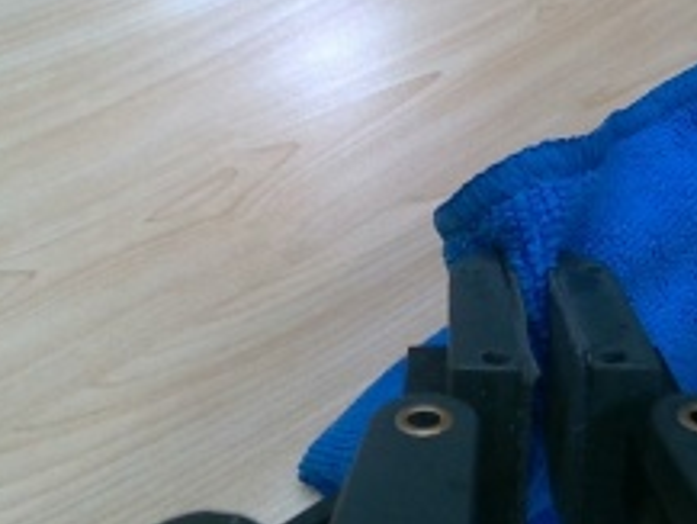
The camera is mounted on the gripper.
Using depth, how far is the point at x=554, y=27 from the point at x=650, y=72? 5.1 cm.
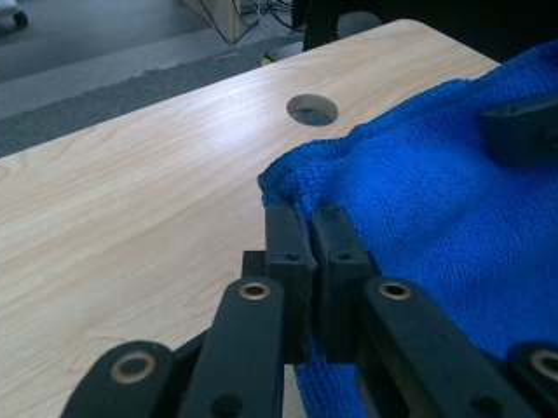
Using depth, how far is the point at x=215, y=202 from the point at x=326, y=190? 18.3 cm.
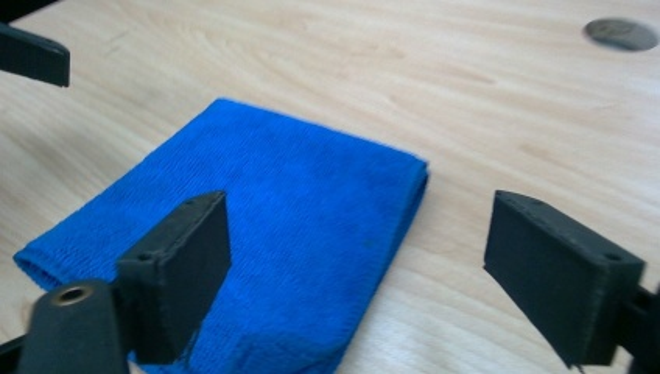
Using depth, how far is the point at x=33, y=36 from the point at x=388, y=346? 25.1 cm.
